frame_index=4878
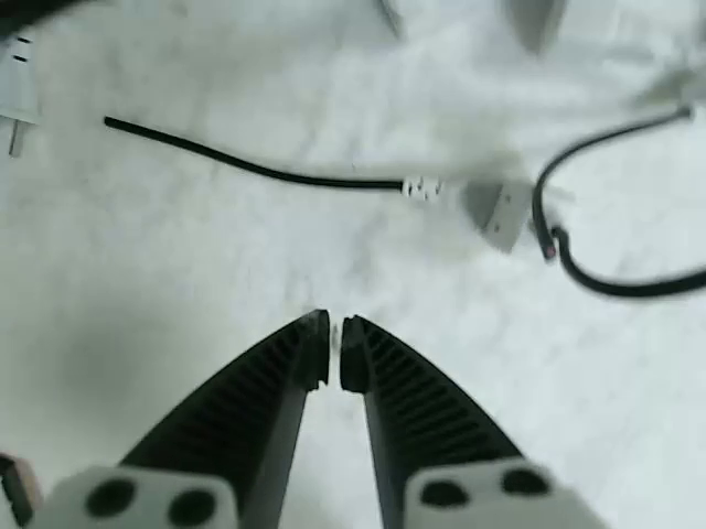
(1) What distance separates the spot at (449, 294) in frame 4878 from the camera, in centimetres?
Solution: 22.5
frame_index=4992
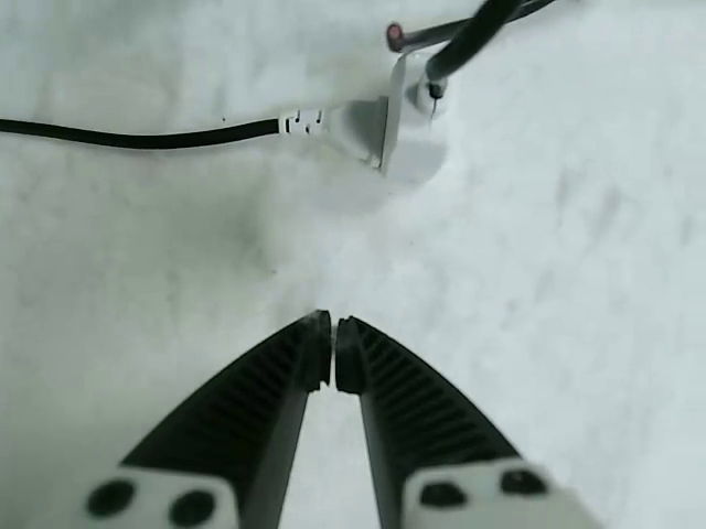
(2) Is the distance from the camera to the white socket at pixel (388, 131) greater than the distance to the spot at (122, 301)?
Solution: no
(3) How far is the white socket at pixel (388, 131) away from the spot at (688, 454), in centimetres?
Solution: 16.3
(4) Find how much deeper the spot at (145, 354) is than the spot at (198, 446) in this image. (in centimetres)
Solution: 9.9
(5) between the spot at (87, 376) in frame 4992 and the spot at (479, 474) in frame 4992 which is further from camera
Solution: spot at (87, 376) in frame 4992
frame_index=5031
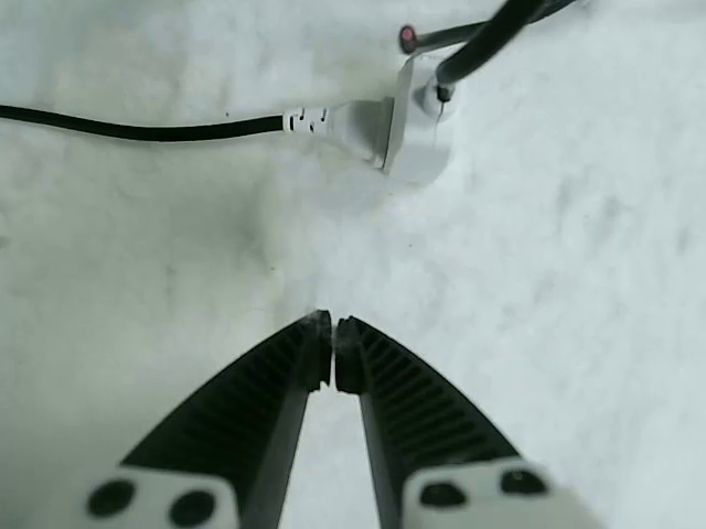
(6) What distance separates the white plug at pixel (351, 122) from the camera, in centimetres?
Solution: 17.4
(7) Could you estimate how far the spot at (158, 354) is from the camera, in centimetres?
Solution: 18.4
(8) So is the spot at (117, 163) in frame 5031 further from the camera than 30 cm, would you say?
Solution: no
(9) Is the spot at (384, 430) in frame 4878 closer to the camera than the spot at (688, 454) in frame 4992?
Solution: yes
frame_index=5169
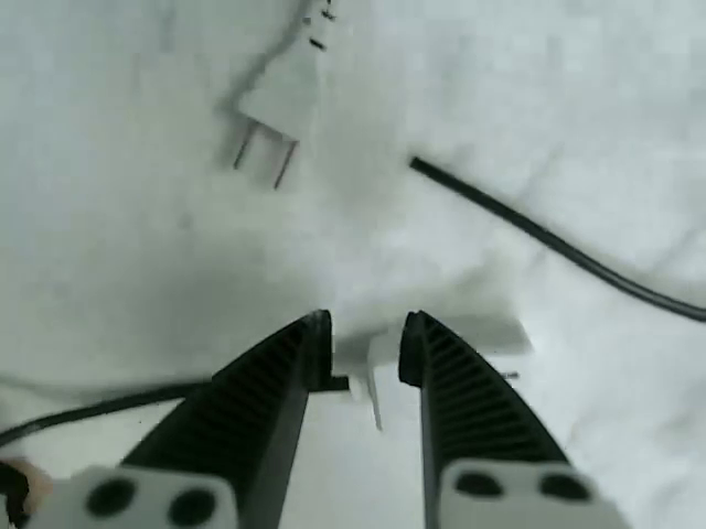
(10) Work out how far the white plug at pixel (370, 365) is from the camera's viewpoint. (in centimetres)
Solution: 16.4
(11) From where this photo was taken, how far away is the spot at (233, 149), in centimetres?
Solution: 14.6
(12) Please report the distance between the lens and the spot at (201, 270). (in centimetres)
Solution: 15.9
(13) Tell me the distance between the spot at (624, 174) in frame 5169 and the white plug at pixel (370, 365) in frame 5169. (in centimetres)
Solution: 9.6
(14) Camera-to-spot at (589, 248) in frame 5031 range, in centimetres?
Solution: 18.9
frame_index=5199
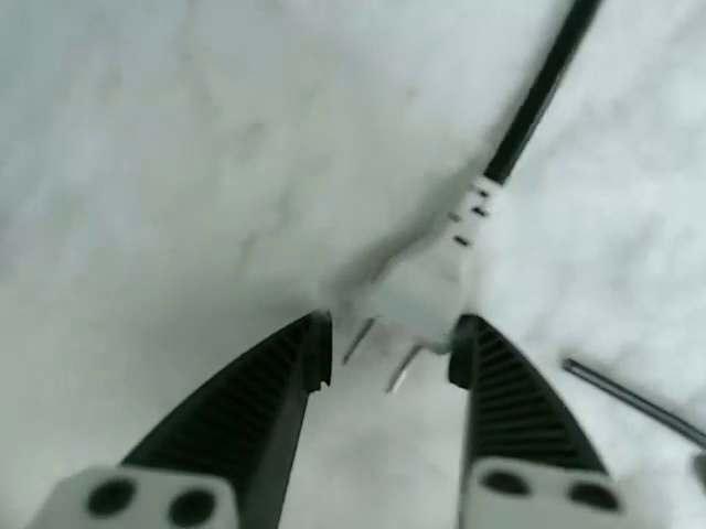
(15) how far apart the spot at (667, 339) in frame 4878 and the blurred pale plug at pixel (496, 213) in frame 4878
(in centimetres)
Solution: 10.3
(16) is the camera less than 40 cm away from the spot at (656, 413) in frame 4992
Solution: yes
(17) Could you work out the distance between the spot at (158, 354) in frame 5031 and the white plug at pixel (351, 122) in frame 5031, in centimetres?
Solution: 11.0
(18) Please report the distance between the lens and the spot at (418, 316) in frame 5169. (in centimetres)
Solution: 12.9
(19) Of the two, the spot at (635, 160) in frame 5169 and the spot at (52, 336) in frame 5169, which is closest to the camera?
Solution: spot at (635, 160) in frame 5169
